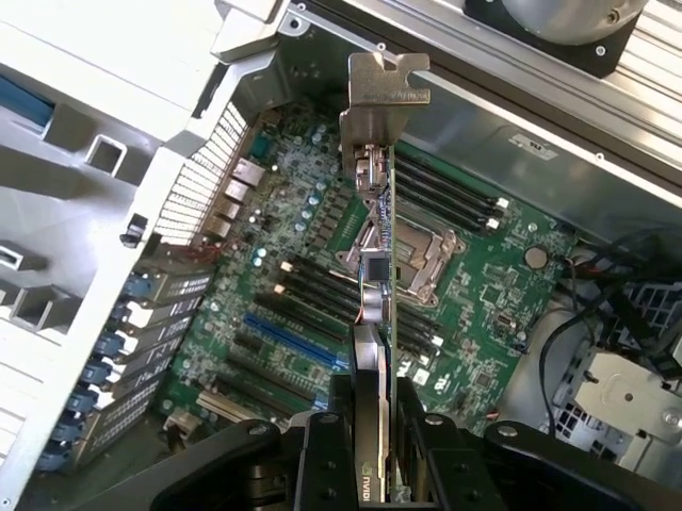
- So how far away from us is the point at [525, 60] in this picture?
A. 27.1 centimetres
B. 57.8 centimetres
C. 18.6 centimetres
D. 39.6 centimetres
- D
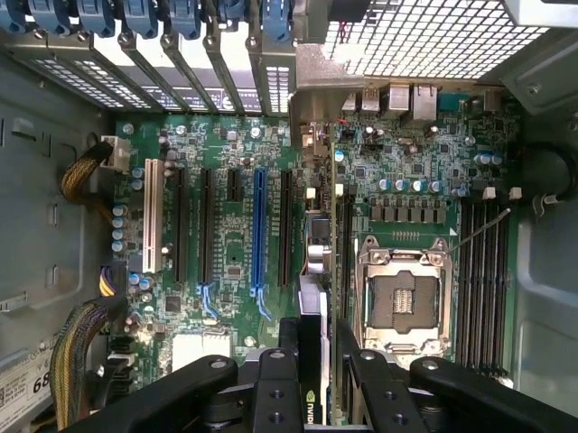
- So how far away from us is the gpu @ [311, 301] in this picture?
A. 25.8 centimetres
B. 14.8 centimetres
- B
